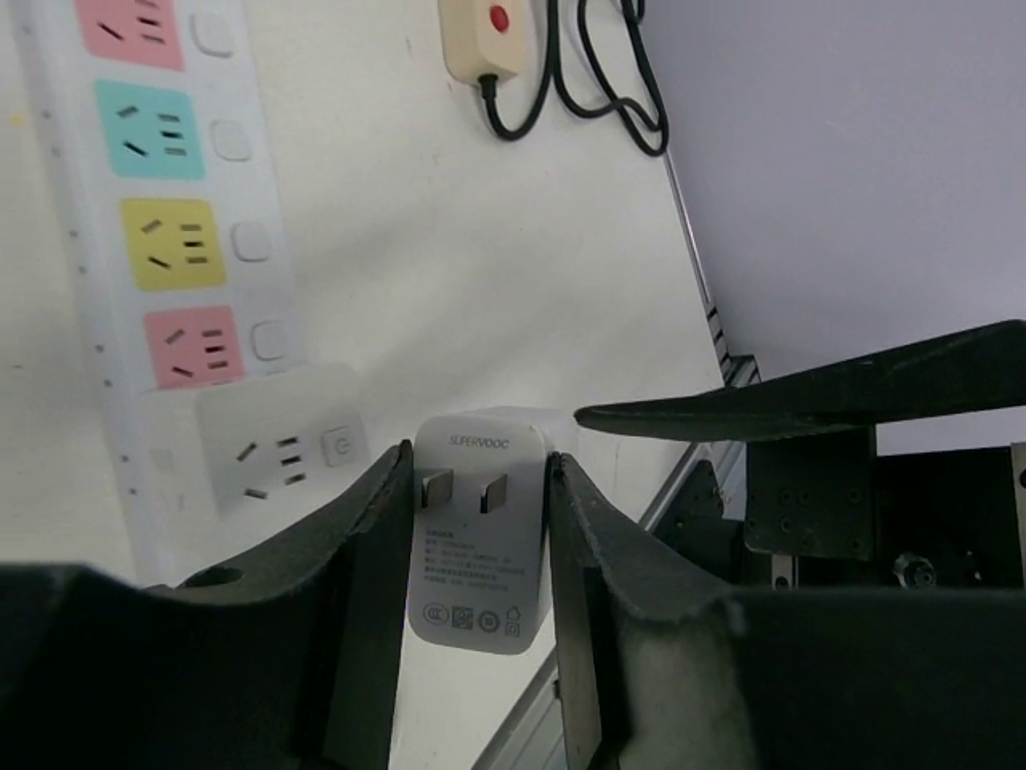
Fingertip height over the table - 178 mm.
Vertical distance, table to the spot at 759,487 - 199 mm.
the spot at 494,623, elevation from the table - 181 mm.
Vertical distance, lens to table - 281 mm.
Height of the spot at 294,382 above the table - 88 mm.
